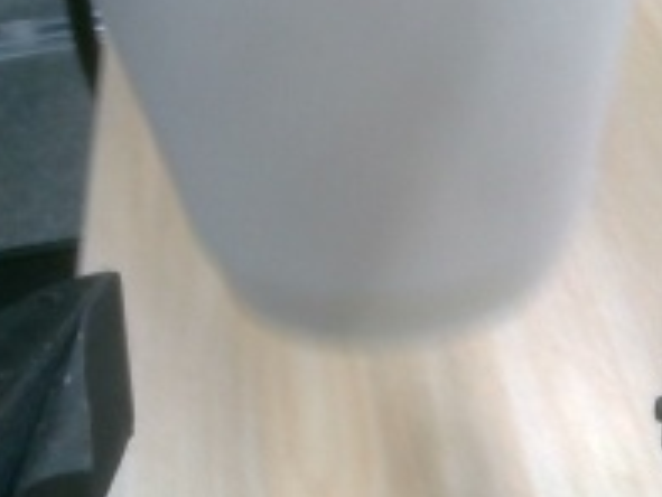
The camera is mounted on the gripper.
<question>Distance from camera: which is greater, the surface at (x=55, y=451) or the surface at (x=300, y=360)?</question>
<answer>surface at (x=300, y=360)</answer>
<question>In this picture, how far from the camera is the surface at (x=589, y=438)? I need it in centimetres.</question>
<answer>16.7</answer>
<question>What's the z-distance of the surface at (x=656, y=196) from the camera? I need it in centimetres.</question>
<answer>20.4</answer>
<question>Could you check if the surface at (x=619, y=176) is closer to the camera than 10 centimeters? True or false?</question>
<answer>False.</answer>
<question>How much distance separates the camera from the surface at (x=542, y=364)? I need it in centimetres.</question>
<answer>17.9</answer>
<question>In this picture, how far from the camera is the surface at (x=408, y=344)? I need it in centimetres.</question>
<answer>18.5</answer>
